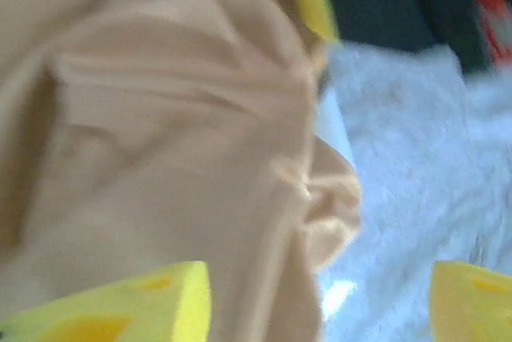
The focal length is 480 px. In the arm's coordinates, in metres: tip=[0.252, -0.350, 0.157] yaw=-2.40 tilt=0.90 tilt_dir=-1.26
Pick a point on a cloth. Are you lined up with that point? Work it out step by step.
Cloth: pixel (120, 67)
Where the gripper would land if lowered vertically: (174, 284)
Error right in the picture ≈ -0.038 m
Error up in the picture ≈ 0.075 m
Picture right, in the arm's axes = (cos(yaw), sin(yaw)) = (cos(-2.40), sin(-2.40)) = (-0.737, -0.675)
Picture up, in the arm's axes = (-sin(yaw), cos(yaw)) = (0.675, -0.737)
Move = error right × picture right + error up × picture up = -0.038 × (-0.737, -0.675) + 0.075 × (0.675, -0.737) = (0.079, -0.030) m
Goal = tip + move = (0.252, -0.350) + (0.079, -0.030) = (0.331, -0.380) m
Distance to move = √(0.079² + (-0.030)²) = 0.085 m
Lined up (within 0.02 m)? 0.085 ≥ 0.02, so no
